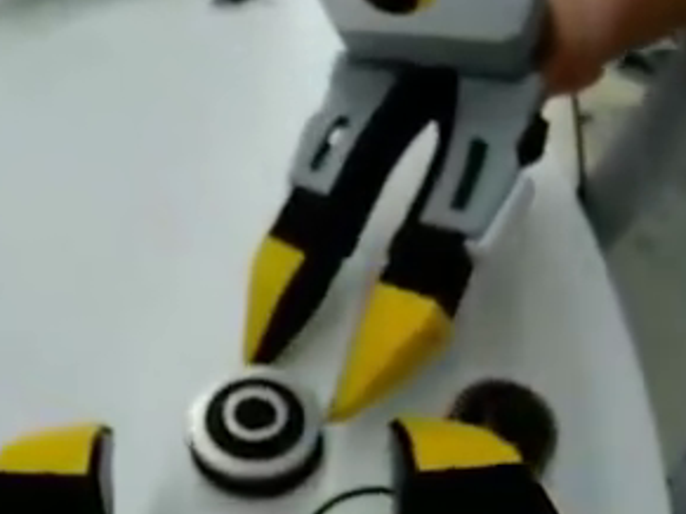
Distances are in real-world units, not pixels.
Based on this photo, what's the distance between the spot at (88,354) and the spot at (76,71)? about 12.5 inches
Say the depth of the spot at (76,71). about 14.8 inches
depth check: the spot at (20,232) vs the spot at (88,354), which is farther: the spot at (20,232)
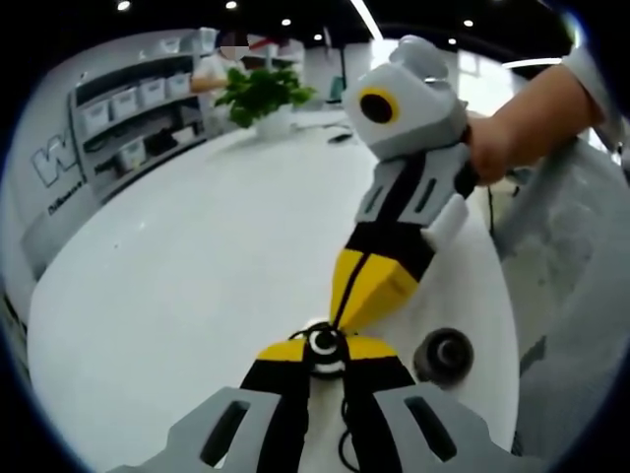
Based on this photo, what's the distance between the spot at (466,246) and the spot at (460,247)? about 0.4 inches
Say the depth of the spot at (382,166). about 6.2 inches
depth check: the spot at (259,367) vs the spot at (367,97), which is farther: the spot at (367,97)
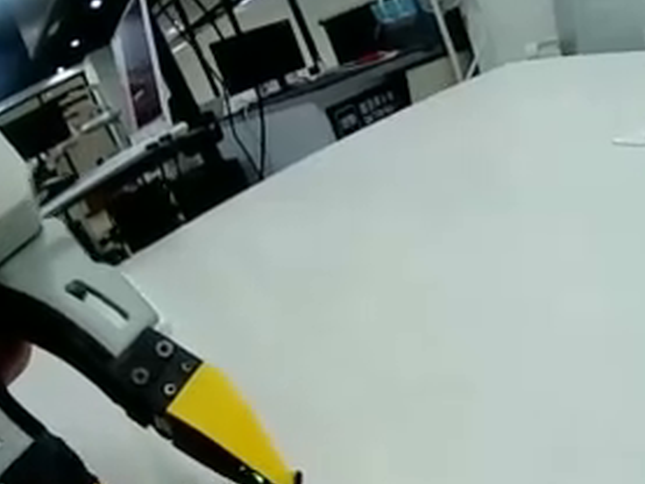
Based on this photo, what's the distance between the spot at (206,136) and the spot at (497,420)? about 29.5 inches
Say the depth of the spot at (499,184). about 15.0 inches
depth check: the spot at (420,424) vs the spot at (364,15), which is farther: the spot at (364,15)
